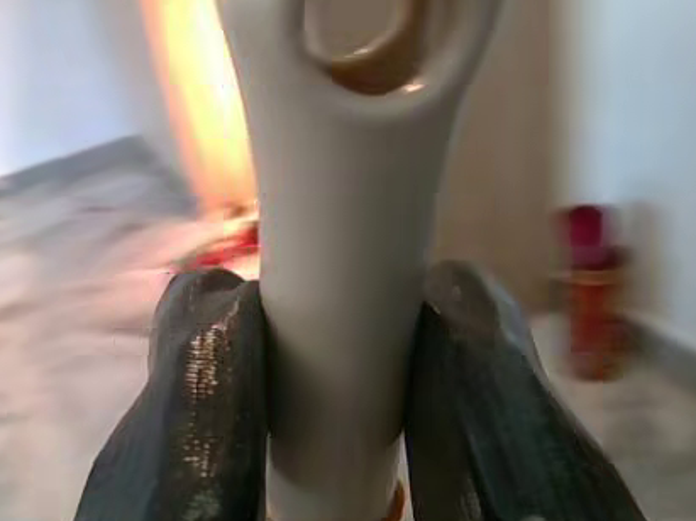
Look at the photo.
the depth at the cream broom handle seen at (339, 293)?
7.6 centimetres
depth of point (376, 175)
6.9 centimetres
Tell me if point (432, 376) is beyond 4 centimetres from the camera.
Yes
